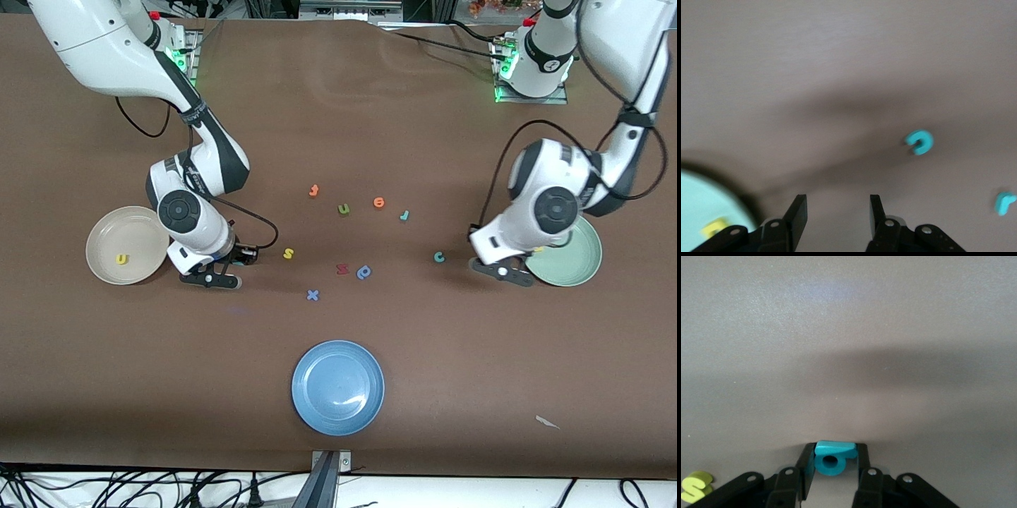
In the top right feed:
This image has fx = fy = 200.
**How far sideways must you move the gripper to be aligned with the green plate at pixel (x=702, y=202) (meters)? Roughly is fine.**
0.15m to the left

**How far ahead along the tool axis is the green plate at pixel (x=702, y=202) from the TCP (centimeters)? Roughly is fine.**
5cm

